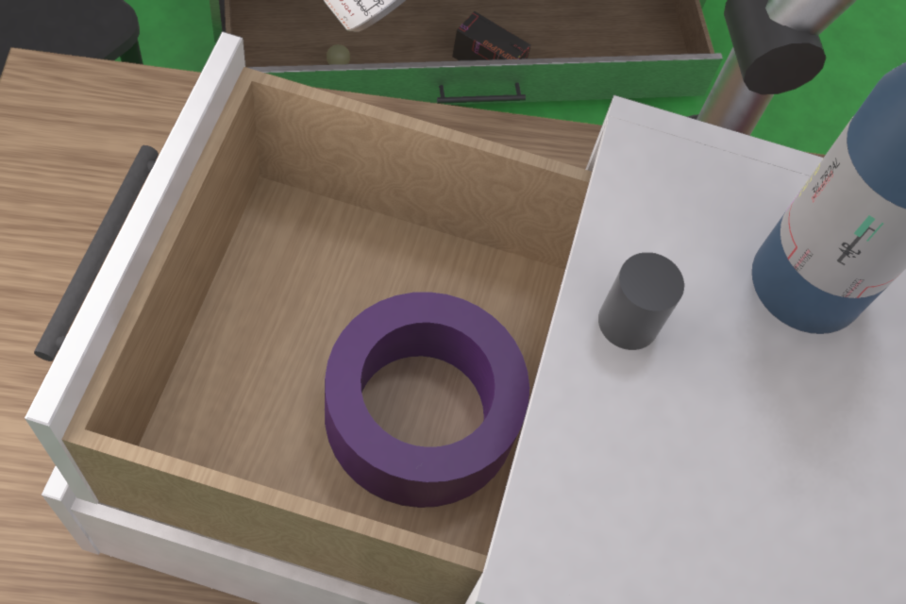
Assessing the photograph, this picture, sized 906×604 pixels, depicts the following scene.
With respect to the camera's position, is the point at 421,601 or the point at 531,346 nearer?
the point at 421,601

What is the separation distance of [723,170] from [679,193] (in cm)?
3.1

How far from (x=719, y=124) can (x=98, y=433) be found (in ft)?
1.795

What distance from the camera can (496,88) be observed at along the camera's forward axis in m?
1.940

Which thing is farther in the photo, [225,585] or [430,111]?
[430,111]

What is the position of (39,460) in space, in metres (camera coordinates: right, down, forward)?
(-0.297, 0.113, 0.787)

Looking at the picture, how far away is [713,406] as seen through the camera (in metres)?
0.528

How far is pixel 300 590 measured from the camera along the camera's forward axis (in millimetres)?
670

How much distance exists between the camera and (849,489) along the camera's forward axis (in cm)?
51.6

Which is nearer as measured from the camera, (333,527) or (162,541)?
(333,527)

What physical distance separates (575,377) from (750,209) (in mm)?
143

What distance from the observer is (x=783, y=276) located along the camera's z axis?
20.94 inches

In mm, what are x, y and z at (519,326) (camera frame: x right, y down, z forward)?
(42, 15, 695)

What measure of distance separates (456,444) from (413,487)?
0.108 feet

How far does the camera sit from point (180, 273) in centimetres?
61.1

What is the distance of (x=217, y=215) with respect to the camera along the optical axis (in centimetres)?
65.0

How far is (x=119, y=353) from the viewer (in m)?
0.550

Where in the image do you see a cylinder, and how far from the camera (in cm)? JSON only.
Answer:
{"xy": [641, 300], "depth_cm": 50.1}
